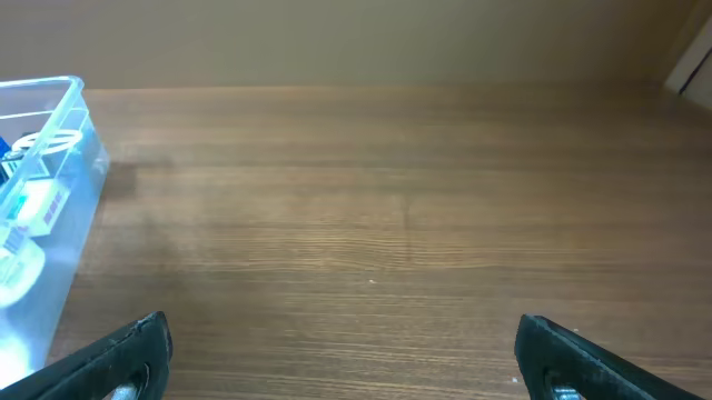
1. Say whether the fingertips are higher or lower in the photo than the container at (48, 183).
lower
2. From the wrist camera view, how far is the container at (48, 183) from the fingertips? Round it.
about 34 centimetres
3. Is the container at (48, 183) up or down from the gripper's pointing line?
down
